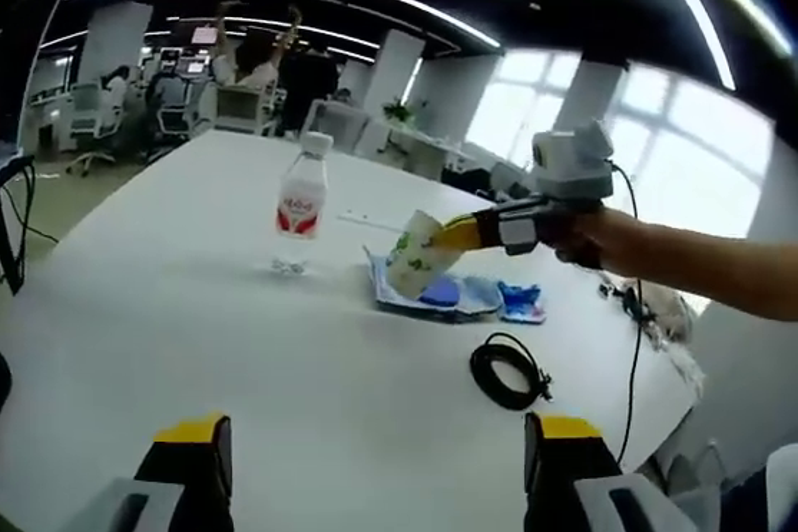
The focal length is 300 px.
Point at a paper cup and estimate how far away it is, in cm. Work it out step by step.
Position in the image: (417, 263)
Edges: (398, 241), (440, 274)
Span in pixels = √((440 - 398)² + (274 - 241)²) = 53 px
Real span ≈ 5.4 cm
Depth = focal length × real span / span in pixels = 300 × 5.4 / 53 = 30.6 cm
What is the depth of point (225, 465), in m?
0.081
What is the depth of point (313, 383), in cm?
26.4
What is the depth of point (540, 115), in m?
2.747
